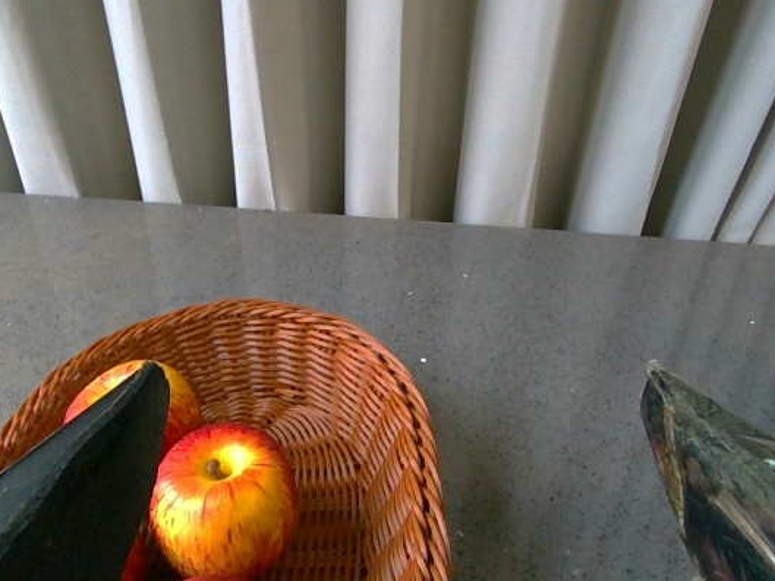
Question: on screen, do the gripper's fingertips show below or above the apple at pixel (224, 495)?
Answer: In the image, the gripper's fingertips are above the apple at pixel (224, 495).

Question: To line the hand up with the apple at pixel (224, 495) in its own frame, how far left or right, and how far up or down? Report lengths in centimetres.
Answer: In the end effector's frame, pointing the fingers straight at the apple at pixel (224, 495) calls for a shift of 6.4 centimetres left and 15.4 centimetres down.

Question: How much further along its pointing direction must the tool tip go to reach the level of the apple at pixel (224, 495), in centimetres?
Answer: About 9.7 centimetres along the axis.

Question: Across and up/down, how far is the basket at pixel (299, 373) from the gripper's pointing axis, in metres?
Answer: It's 0.041 metres left and 0.201 metres down in the gripper's frame.

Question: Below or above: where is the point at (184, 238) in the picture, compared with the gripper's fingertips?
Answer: The point at (184, 238) appears above the gripper's fingertips in the picture.

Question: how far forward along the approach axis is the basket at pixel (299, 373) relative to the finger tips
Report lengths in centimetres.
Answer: Something like 23.4 centimetres.

